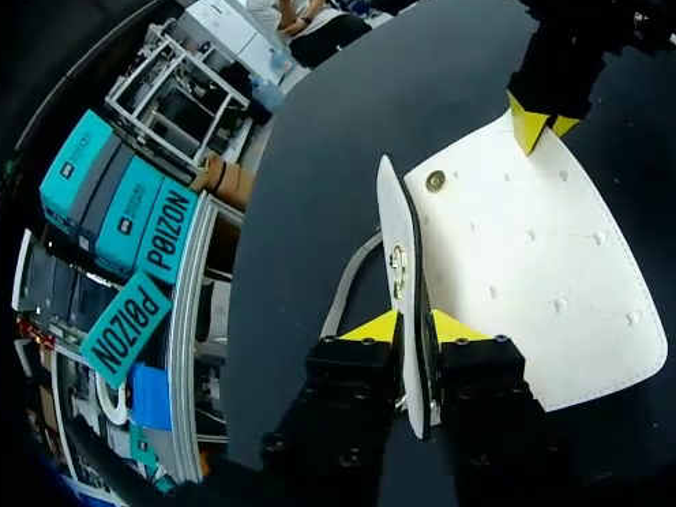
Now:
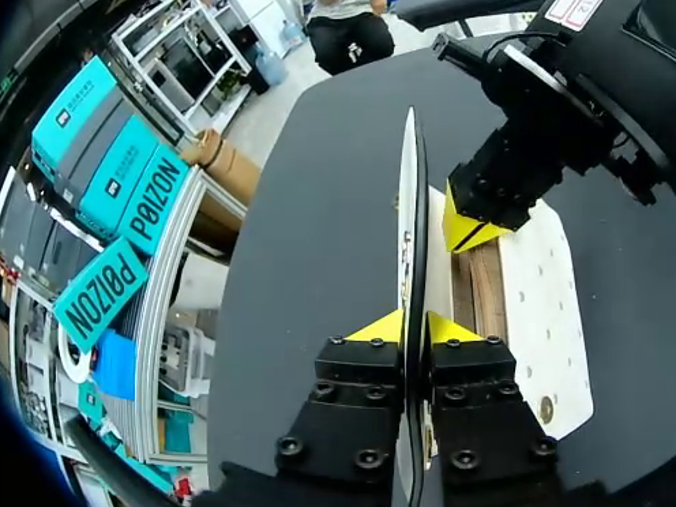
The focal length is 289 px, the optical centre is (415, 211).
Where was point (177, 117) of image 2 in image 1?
[187, 163]
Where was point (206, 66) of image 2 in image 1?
[204, 108]
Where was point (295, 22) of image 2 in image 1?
[281, 48]
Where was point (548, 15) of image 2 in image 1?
moved
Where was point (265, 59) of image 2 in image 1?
[260, 88]
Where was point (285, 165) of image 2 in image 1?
[276, 157]
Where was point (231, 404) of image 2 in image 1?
[243, 405]
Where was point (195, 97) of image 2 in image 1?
[200, 140]
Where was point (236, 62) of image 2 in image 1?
[233, 98]
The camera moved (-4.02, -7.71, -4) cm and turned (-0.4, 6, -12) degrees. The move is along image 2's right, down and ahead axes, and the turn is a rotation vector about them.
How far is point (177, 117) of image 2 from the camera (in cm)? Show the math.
In image 1: (187, 163)
Lens distortion: too large to triangulate
Depth by eye ≈ 179.5 cm
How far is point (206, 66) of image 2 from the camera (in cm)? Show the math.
In image 1: (204, 108)
Lens distortion: too large to triangulate
Depth by eye ≈ 227.7 cm
